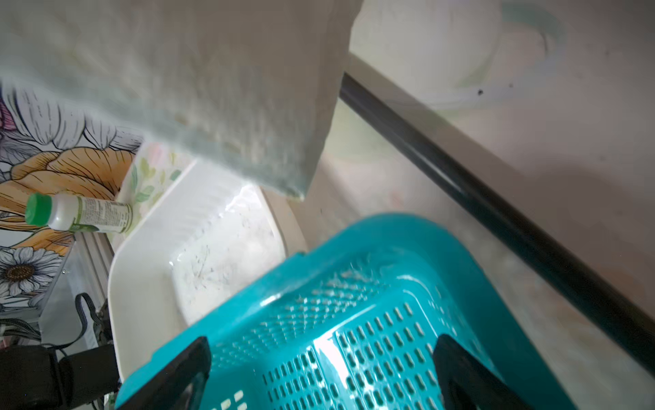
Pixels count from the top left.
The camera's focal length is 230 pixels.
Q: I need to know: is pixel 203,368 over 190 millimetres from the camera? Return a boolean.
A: false
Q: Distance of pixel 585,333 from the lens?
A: roughly 141 millimetres
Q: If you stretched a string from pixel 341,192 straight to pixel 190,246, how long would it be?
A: roughly 230 millimetres
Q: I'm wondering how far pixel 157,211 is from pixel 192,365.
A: roughly 256 millimetres
